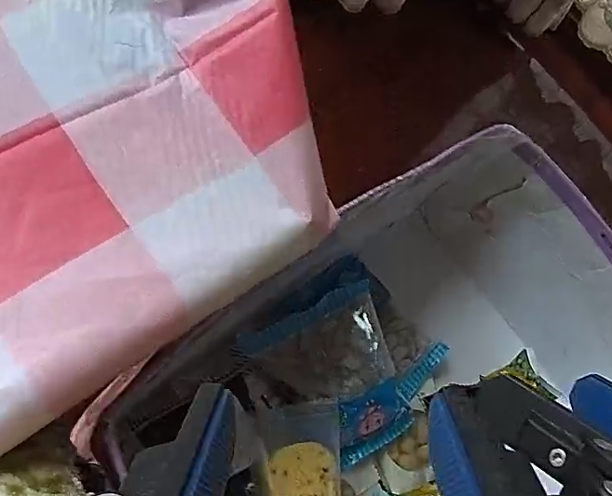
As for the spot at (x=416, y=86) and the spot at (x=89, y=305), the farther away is the spot at (x=416, y=86).
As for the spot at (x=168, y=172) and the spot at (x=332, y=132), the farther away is the spot at (x=332, y=132).
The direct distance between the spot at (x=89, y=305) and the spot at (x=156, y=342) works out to 0.025 m.
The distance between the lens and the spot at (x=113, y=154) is 0.194 m.
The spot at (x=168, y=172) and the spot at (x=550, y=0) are 1.509 m apart.
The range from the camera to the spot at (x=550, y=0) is 1.360 m.
